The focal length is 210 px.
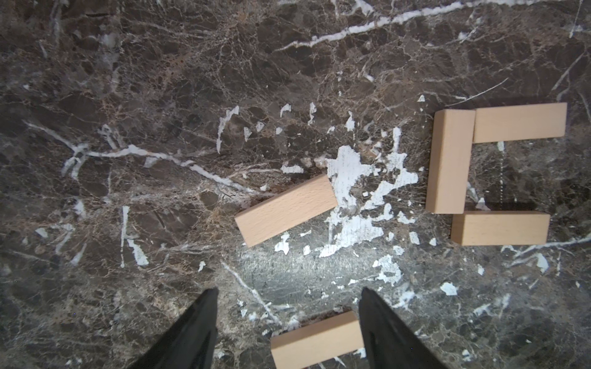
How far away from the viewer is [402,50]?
7.40 inches

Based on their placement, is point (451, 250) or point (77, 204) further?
point (451, 250)

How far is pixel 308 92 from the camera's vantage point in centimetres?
18.7

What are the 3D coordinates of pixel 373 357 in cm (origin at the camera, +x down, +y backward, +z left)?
(6.6, -8.5, -3.5)

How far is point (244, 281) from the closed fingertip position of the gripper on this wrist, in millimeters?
123

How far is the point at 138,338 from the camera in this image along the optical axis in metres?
0.20

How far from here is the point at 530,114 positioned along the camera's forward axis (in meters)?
0.19

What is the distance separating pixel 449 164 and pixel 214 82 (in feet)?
0.73

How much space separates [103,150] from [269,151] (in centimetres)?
14.4

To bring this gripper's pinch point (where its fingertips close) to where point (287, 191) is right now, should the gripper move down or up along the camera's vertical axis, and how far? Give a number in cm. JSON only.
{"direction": "up", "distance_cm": 4.5}

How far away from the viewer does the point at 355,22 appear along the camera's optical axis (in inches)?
7.18

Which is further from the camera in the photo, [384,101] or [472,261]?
[472,261]

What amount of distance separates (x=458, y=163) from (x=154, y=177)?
0.28 metres

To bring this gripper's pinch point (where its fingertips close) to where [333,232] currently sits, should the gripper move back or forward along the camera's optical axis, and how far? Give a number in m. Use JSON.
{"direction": "forward", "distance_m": 0.109}

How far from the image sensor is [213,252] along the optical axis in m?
0.20

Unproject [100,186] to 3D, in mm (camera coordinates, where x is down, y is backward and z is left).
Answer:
(2, -184, 168)

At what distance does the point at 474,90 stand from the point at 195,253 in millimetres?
303

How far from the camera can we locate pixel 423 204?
8.16 inches

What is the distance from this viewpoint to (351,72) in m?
0.19

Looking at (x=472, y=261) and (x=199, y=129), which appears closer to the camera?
(x=199, y=129)

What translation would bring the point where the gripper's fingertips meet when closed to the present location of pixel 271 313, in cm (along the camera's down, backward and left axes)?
(7.2, -11.4, 1.7)

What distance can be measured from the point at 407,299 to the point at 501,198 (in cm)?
13.8

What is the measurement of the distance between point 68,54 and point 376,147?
10.83 inches

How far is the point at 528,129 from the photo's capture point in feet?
0.62

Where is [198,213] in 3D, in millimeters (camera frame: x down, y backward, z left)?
(25, -193, 84)
